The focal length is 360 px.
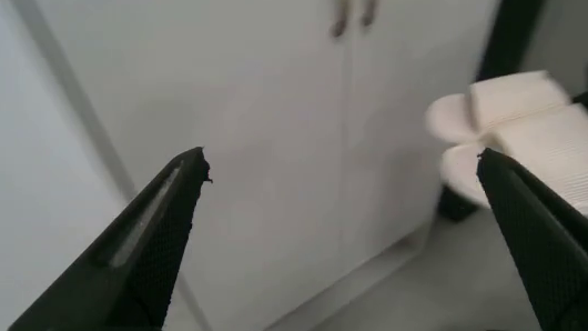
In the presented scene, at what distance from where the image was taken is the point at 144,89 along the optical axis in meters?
0.242

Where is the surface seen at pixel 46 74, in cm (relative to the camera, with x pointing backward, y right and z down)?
(-20.3, -13.5, -4.9)

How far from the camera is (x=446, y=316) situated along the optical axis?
2.416 ft

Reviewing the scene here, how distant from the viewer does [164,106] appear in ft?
0.840

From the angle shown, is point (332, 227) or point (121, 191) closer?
point (121, 191)

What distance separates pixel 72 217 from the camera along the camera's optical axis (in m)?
0.249

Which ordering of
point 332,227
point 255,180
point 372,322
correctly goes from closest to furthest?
point 255,180 < point 332,227 < point 372,322

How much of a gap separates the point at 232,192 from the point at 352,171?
177 mm

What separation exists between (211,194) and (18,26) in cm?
17.9

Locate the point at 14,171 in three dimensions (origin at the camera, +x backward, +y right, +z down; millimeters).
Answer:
(-213, -160, 4)

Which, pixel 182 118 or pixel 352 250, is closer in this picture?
pixel 182 118

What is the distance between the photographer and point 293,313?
601 mm

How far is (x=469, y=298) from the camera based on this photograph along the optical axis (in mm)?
761

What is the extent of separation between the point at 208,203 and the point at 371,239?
0.372m

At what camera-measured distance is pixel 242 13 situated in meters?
0.264

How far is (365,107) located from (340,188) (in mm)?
109

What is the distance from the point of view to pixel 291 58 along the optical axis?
0.310 metres

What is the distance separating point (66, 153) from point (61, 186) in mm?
23

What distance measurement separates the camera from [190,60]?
0.254 metres

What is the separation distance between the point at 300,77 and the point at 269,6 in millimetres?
70

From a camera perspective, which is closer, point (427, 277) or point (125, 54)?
point (125, 54)

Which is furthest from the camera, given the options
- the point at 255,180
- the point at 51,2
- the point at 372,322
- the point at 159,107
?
the point at 372,322

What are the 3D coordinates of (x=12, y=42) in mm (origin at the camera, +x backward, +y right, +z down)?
(-188, -141, -62)
